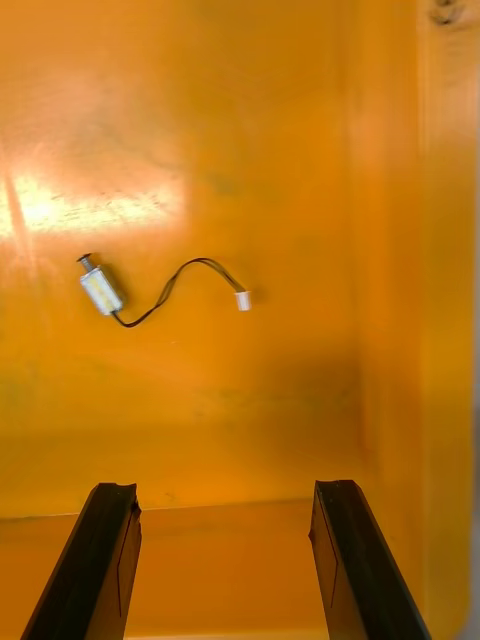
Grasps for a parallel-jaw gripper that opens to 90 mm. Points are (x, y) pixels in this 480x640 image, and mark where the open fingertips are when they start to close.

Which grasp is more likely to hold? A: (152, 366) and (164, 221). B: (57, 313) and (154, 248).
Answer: B

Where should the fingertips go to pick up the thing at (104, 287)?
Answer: [[76, 300], [132, 263]]

